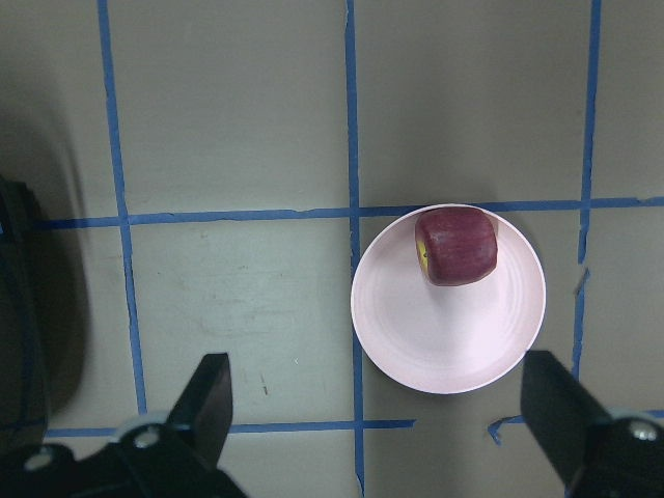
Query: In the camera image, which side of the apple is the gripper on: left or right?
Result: left
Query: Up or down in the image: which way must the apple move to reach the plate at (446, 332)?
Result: down
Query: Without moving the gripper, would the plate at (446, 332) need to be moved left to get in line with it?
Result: yes
